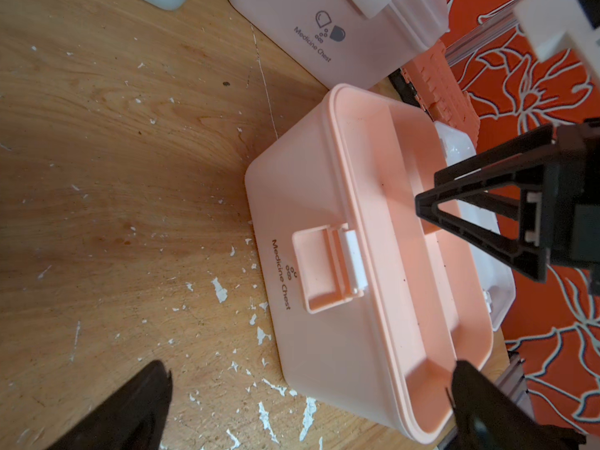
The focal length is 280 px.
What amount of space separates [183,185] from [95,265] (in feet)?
0.271

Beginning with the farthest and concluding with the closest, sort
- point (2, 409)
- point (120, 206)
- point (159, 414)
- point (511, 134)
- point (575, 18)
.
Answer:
point (511, 134)
point (120, 206)
point (2, 409)
point (575, 18)
point (159, 414)

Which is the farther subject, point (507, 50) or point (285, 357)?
point (507, 50)

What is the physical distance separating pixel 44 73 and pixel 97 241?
0.373ft

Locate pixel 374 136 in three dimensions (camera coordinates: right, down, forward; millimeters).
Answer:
(64, -71, 233)

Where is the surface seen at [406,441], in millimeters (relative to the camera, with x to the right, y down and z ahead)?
(130, 246, 341)

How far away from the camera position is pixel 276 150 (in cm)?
22.8

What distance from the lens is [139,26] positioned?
0.796 ft

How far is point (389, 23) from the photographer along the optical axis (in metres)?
0.289

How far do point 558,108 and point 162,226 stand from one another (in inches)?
31.01

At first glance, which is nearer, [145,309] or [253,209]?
[145,309]

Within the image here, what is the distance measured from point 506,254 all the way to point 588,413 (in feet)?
2.239

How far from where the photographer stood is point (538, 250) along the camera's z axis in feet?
0.483

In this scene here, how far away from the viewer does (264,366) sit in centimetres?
25.0

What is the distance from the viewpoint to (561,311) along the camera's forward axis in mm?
577

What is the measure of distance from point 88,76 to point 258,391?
26.7 cm

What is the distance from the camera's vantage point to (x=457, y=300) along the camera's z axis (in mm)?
251

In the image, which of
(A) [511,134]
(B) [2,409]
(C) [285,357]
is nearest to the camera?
(B) [2,409]

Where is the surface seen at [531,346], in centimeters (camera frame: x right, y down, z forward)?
(52.5, 25.7, 61.8)

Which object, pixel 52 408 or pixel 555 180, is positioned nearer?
pixel 555 180

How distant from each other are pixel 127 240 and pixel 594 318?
80.4 cm

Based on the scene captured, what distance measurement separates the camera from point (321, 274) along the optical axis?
0.171 metres

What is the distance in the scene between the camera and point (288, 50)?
0.342m
